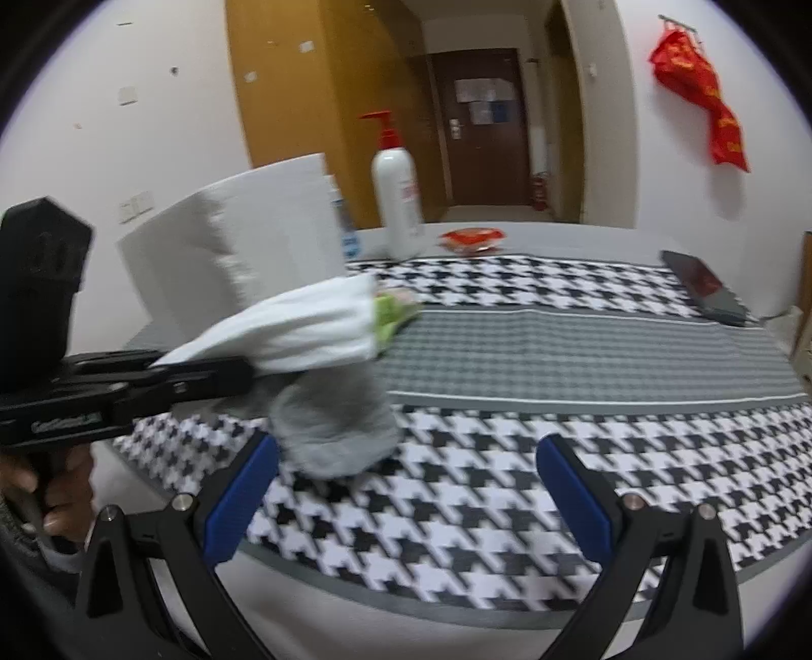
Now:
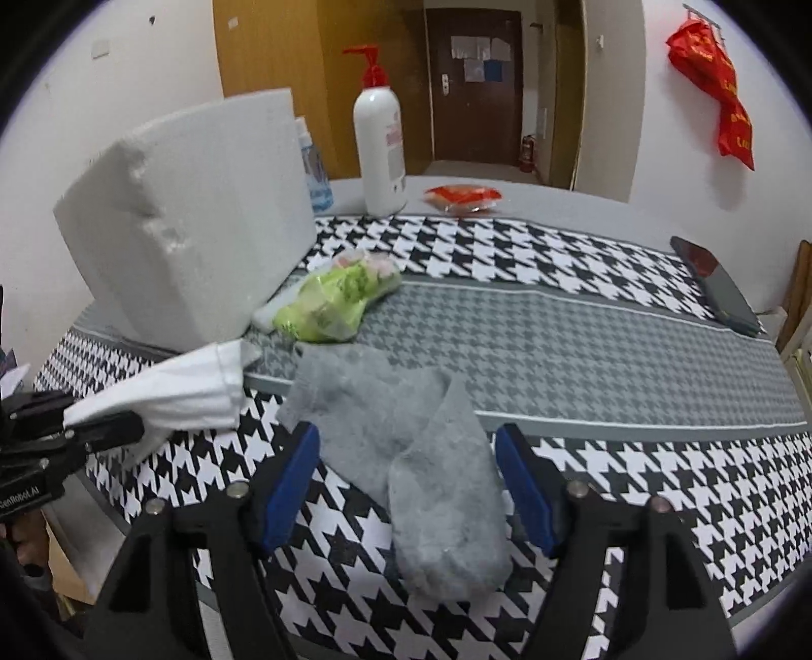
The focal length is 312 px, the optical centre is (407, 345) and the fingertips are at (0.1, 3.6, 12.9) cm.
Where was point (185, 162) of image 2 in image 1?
[250, 213]
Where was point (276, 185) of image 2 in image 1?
[317, 235]
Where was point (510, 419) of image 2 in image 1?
[507, 402]
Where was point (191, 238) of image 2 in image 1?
[256, 272]
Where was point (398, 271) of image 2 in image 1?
[419, 302]
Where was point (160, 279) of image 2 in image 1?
[227, 303]
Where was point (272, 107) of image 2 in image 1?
[309, 169]
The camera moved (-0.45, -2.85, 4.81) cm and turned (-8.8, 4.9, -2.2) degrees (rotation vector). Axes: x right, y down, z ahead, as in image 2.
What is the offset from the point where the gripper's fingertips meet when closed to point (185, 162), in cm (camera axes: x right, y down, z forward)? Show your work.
Same point in image 1: (250, 213)
Lens distortion: too large to triangulate
Depth by eye ≈ 11.7 cm
Right of the camera ≈ -12.3 cm
Down from the camera ≈ -10.2 cm
From the fingertips = (right, down, depth) − fingertips = (-12.3, -10.2, 11.7) − (0.1, 3.6, 12.9) = (-12.4, -13.8, -1.2) cm
Is that point where the fingertips would close? no
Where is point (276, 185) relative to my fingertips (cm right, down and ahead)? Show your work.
Same point in image 1: (317, 235)
Lens distortion: too large to triangulate
Depth by eye ≈ 20.9 cm
Right of the camera ≈ -10.4 cm
Down from the camera ≈ -12.8 cm
From the fingertips = (right, down, depth) − fingertips = (-10.4, -12.8, 20.9) − (0.1, 3.6, 12.9) = (-10.5, -16.4, 8.0) cm
Is that point where the fingertips would close? no
